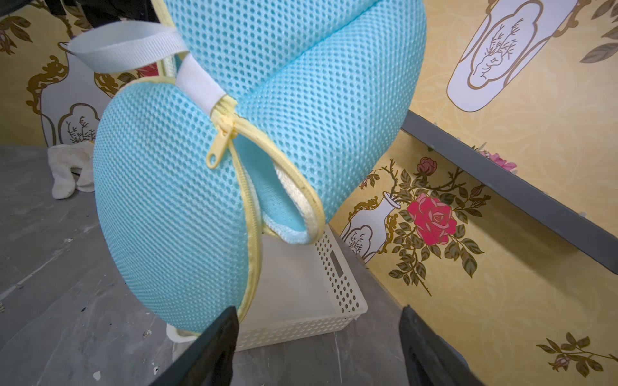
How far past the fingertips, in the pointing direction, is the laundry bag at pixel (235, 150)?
about 4.7 cm
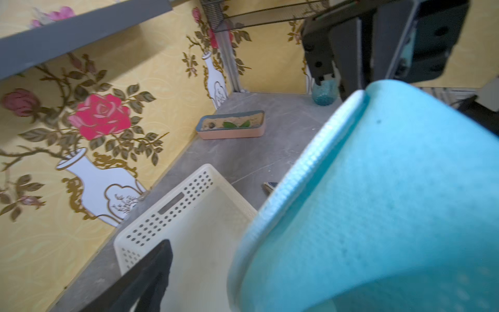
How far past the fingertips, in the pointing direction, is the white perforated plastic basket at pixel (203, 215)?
about 27.5 cm
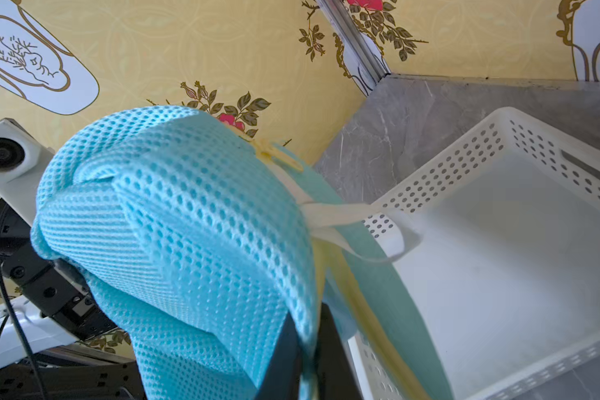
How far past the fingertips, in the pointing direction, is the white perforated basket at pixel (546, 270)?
about 18.1 cm
